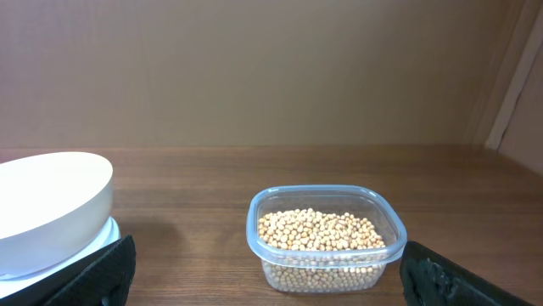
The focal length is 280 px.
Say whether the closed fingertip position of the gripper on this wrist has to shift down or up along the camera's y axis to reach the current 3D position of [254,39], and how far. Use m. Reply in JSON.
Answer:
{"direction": "up", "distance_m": 0.258}

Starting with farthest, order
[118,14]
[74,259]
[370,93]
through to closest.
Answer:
[370,93] > [118,14] > [74,259]

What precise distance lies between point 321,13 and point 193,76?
28.2 centimetres

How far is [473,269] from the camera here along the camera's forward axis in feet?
1.051

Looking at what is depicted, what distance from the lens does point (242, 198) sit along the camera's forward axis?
1.473ft

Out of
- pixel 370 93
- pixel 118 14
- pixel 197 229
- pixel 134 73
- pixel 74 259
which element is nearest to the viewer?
pixel 74 259

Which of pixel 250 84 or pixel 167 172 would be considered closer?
pixel 167 172

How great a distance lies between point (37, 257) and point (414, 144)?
704mm

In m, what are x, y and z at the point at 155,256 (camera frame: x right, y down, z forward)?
(-0.139, 0.127, 0.336)

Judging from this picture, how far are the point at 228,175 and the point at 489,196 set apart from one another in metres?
0.452

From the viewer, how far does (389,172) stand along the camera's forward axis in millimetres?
531

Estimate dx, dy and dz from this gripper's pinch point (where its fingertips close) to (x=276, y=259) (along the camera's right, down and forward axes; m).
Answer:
(0.007, 0.061, 0.152)

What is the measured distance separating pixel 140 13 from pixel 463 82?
684mm

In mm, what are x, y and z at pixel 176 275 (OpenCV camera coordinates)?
(-104, 140, 311)

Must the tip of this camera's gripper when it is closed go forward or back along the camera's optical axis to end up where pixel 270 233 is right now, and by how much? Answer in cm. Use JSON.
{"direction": "forward", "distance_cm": 19.3}

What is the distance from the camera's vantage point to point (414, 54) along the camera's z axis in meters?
0.569

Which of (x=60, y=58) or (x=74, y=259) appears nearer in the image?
(x=74, y=259)

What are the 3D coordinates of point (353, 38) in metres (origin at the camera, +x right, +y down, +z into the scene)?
(0.170, -0.228, 0.550)

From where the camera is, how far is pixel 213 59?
0.556 metres

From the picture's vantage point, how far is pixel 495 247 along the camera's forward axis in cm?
35.3

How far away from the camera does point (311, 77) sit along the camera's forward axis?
58.1 centimetres

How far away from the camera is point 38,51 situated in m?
0.536

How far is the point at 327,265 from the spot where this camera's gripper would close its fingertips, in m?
0.171

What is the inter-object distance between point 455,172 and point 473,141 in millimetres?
195

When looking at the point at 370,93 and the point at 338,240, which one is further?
the point at 370,93

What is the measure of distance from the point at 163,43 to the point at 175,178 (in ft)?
0.871

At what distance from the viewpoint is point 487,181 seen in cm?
50.5
